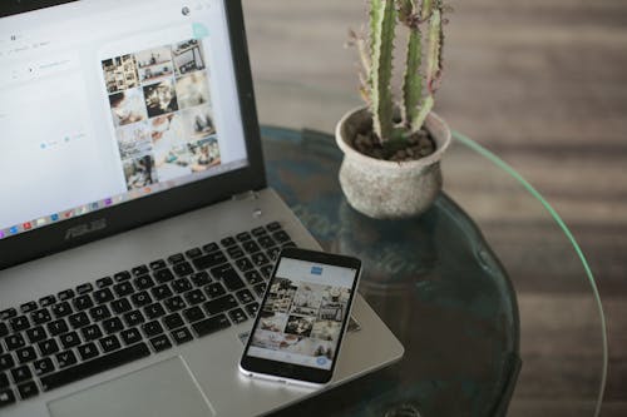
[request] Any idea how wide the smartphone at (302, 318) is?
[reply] 79 mm
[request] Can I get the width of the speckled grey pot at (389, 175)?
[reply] 115 mm
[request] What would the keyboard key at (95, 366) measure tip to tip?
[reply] 98 mm
